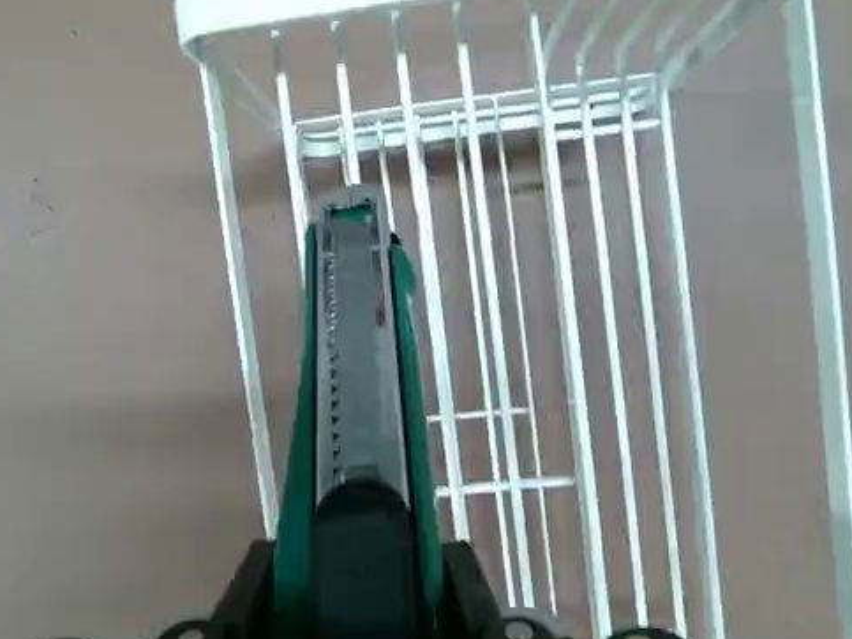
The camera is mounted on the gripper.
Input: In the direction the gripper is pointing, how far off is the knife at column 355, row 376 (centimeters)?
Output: about 0.8cm
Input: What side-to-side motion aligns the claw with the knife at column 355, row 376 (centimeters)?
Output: left 0.3cm
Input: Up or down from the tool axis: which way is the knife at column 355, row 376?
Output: up
